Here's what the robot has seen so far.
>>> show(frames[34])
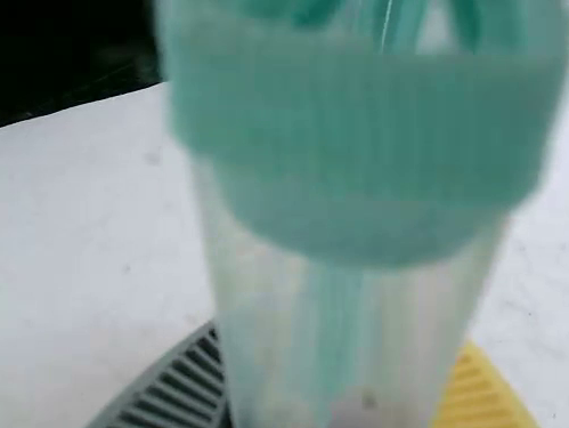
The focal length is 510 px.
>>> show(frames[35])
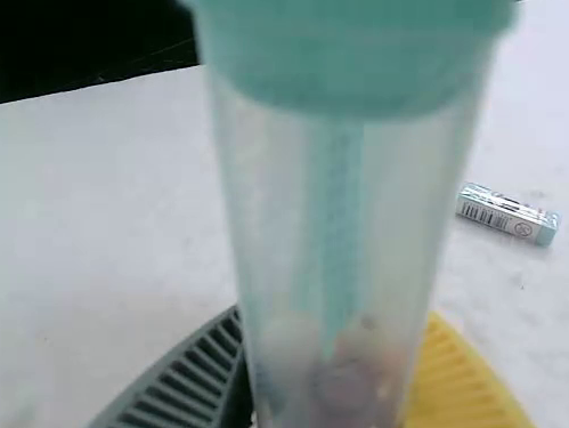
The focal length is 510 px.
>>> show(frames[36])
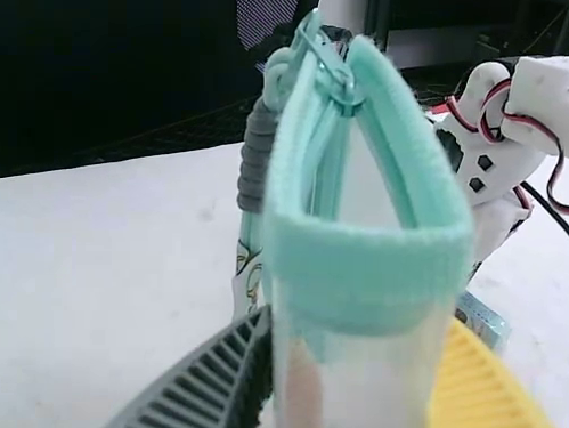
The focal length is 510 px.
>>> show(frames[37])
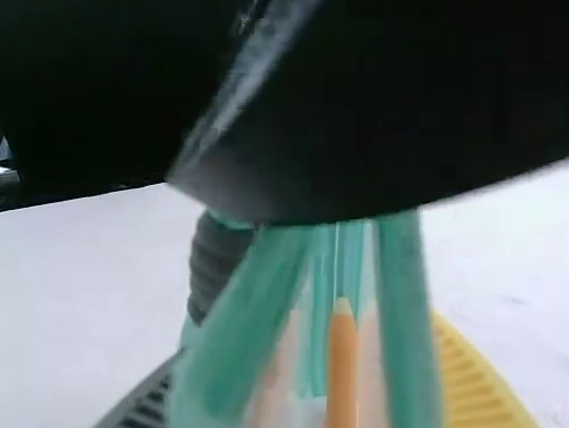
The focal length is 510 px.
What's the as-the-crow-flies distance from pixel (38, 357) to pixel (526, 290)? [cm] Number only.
32.8

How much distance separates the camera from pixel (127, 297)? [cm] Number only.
37.8

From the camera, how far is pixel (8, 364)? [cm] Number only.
33.2

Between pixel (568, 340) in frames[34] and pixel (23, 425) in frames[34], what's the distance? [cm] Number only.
26.7

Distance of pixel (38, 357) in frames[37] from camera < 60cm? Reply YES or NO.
YES

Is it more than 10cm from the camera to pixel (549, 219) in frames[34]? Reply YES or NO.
YES

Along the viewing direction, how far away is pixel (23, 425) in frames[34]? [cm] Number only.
25.1

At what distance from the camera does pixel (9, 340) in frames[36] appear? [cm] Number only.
32.2

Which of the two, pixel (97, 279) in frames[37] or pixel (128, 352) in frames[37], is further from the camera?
pixel (97, 279) in frames[37]

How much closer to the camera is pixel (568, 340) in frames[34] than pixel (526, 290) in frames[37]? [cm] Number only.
10.6

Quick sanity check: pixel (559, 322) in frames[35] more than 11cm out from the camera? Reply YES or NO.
YES

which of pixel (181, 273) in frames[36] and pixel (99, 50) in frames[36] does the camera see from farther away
pixel (99, 50) in frames[36]

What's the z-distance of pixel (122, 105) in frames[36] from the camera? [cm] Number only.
66.9

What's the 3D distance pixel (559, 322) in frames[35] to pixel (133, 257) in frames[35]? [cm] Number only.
24.0

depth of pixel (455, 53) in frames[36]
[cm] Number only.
244.3

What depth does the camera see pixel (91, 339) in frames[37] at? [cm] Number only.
34.6

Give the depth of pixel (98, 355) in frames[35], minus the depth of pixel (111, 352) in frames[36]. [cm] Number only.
-4.5

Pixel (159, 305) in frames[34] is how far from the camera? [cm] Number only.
29.8

